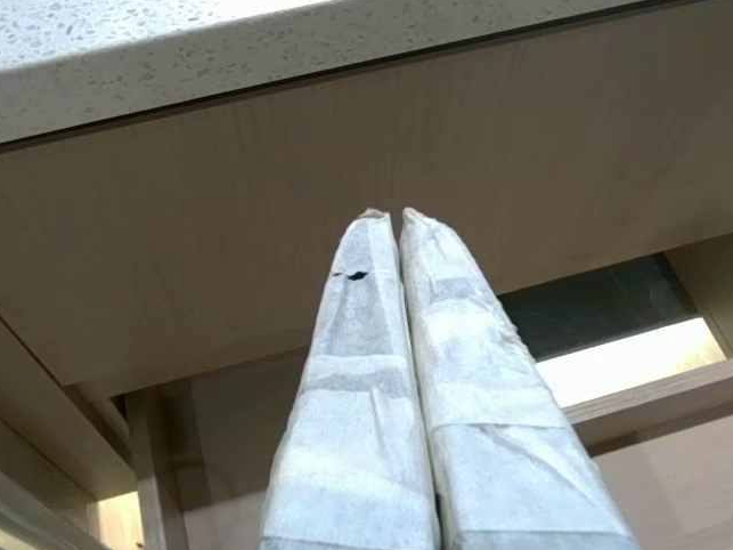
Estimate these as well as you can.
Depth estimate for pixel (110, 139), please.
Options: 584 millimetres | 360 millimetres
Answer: 360 millimetres
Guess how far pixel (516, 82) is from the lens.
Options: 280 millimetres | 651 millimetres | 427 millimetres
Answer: 427 millimetres
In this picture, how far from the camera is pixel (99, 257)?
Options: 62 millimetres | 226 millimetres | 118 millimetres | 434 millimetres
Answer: 434 millimetres
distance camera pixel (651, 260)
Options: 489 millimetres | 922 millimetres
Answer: 922 millimetres
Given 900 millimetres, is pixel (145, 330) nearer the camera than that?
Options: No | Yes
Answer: Yes
